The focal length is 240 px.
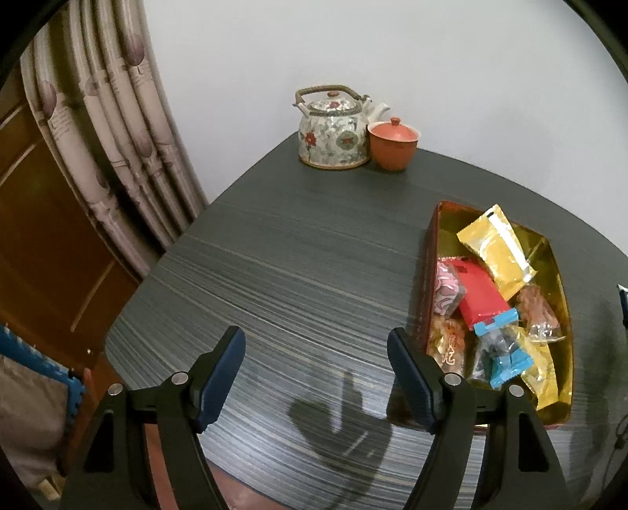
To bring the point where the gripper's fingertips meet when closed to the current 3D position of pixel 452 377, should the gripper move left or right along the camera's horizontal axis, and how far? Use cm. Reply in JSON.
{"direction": "right", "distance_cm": 5.0}

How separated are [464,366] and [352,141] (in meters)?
0.341

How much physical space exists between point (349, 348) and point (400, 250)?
0.430 ft

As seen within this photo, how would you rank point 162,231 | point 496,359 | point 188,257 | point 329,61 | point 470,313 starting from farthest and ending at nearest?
1. point 162,231
2. point 329,61
3. point 188,257
4. point 470,313
5. point 496,359

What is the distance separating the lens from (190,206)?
0.859 metres

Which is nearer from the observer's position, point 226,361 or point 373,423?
point 226,361

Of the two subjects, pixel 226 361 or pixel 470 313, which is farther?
pixel 470 313

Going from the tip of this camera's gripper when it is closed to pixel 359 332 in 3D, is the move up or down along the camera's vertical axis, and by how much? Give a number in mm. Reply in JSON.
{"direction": "down", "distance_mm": 27}

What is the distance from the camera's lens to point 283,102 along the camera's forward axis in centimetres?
47.7

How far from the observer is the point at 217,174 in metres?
0.773

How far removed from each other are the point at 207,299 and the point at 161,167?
0.725m

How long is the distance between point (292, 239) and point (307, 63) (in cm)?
40.3

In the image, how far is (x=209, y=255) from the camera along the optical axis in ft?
0.933

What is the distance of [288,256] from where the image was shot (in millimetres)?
274

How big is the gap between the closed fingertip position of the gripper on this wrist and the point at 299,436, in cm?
10.6

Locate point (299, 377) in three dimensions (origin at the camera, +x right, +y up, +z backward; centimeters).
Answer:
(-1.3, -9.6, -19.0)

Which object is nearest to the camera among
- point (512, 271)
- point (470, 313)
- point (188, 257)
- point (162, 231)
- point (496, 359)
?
point (496, 359)

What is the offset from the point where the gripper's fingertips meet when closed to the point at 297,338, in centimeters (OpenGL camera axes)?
(-1.5, -3.2, -8.2)

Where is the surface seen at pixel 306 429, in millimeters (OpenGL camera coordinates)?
(-6, -132, -161)

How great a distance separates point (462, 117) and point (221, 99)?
1.958 feet

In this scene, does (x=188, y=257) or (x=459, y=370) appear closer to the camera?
(x=459, y=370)

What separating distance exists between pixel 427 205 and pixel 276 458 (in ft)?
1.161

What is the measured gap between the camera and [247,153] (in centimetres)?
64.9

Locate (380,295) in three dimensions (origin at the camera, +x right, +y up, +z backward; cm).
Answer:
(6.6, -3.1, -23.4)

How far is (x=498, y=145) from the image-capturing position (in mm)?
331

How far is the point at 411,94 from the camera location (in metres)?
0.350

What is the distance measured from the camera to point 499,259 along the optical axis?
0.210m
